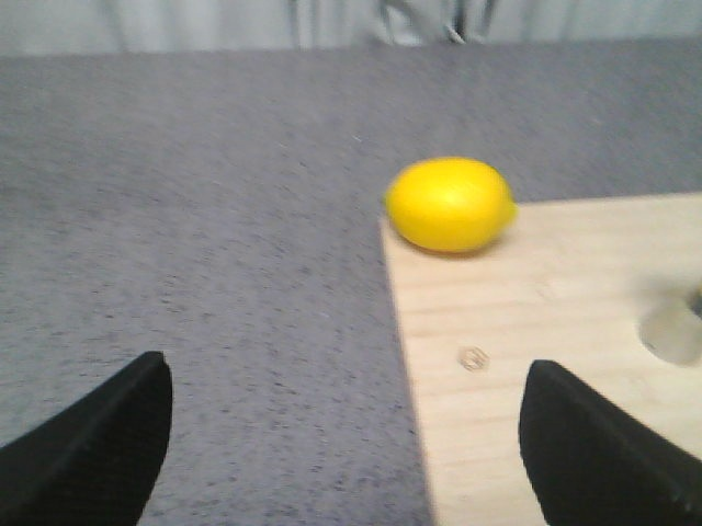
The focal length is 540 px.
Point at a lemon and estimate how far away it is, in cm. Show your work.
Pixel: (450, 204)
Endpoints: (385, 205), (516, 205)
Apparent size = 516 − 385 = 131 px
Real size ≈ 8.8 cm
Depth = focal length × real size / apparent size = 540 × 8.8 / 131 = 36.3 cm
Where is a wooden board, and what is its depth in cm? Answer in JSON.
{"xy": [570, 330], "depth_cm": 34.9}
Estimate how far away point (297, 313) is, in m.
0.375
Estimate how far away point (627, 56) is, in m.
0.653
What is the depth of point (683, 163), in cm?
50.4
